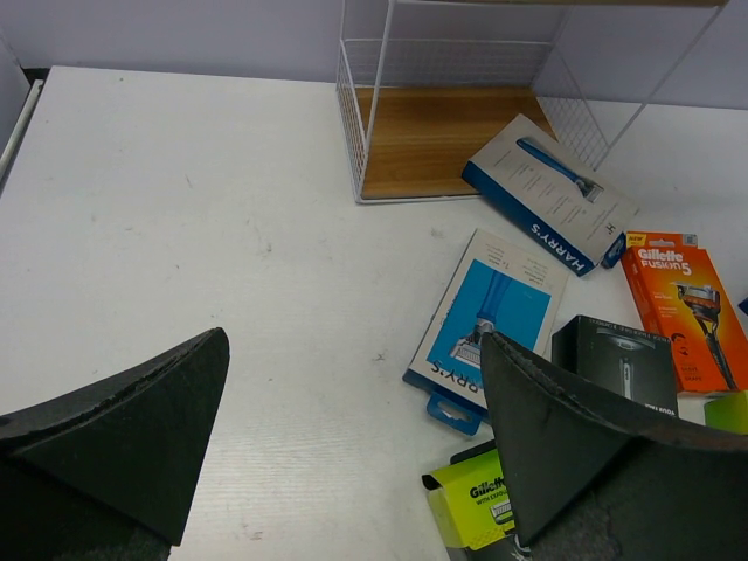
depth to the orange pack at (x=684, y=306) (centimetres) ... 50.5
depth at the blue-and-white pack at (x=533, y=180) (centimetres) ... 53.9
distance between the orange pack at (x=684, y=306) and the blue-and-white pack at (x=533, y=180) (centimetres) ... 21.8
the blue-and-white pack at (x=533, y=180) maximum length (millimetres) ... 206
